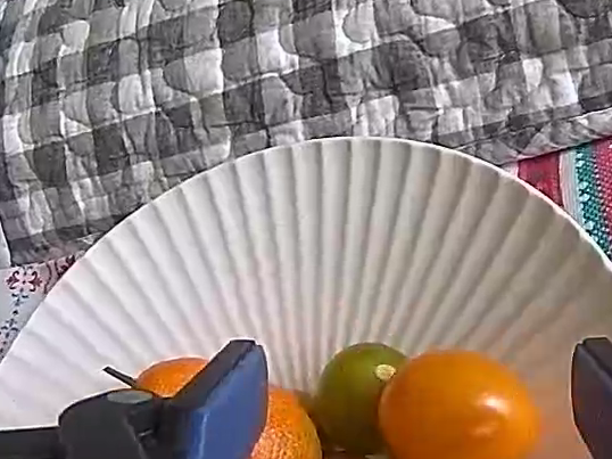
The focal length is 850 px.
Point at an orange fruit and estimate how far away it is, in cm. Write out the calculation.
Pixel: (460, 417)
Opposite edges: (385, 388), (536, 440)
Size in pixels = √((536 − 385)² + (440 − 388)²) = 160 px
True size ≈ 3.6 cm
Depth = focal length × true size / size in pixels = 850 × 3.6 / 160 = 19.1 cm
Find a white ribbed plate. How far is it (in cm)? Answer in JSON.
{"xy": [308, 247], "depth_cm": 25.0}
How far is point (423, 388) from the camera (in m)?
0.186
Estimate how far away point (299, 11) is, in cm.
28.7
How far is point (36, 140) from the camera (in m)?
0.317
